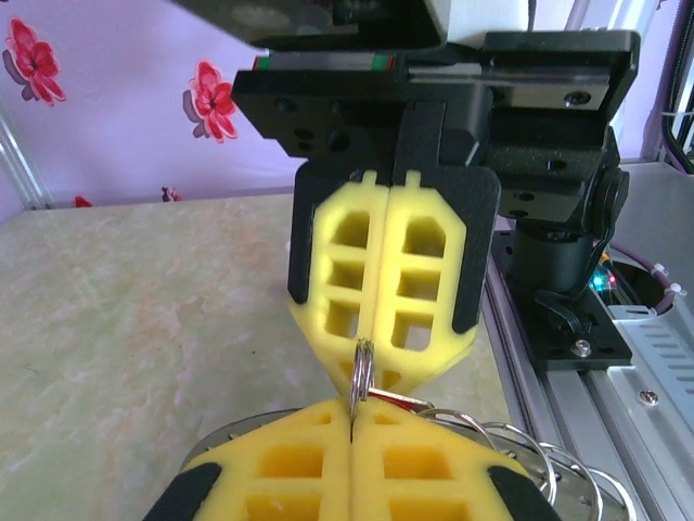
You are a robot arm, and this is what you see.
How far off is the surface at (473, 225) from whoever took this picture in metres?
~0.100 m
which one closer to camera, the surface at (333, 92) or the surface at (341, 407)?
the surface at (341, 407)
The surface at (200, 338) is how far from the surface at (203, 293) in metres?
~0.074 m
Depth of the surface at (645, 142) from the viewer in metres?
~0.615 m
the surface at (200, 338) further than 0.8 m from cam
no
